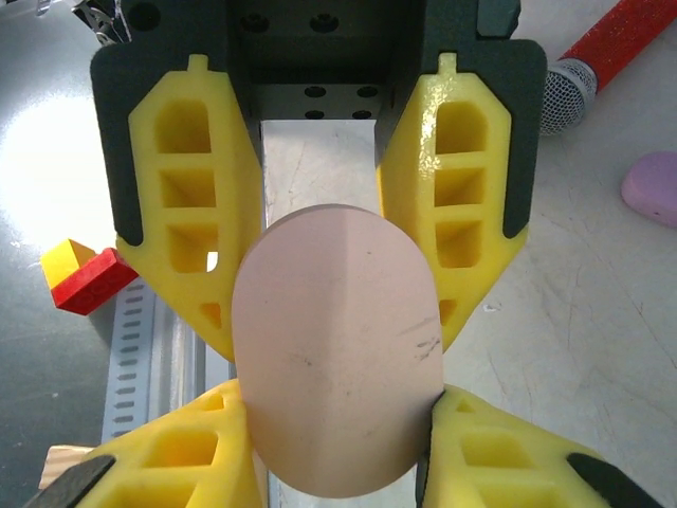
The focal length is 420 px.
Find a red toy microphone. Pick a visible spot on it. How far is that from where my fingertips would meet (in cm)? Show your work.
Where the fingertips would meet: pixel (340, 412), depth ~ 9.3 cm
Red toy microphone: pixel (636, 21), depth ~ 30.2 cm
Ahead = object depth - fingertip depth = 30.2 - 9.3 = 20.9 cm
Right of the fingertips ~ 22.0 cm
Down from the fingertips ~ -20.6 cm
Straight-line distance = sqrt(ahead**2 + right**2 + down**2) = sqrt(20.9**2 + 22.0**2 + (-20.6)**2) = 36.7 cm
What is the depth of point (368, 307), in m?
0.077
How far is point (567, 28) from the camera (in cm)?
35.6
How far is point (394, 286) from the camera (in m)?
0.078
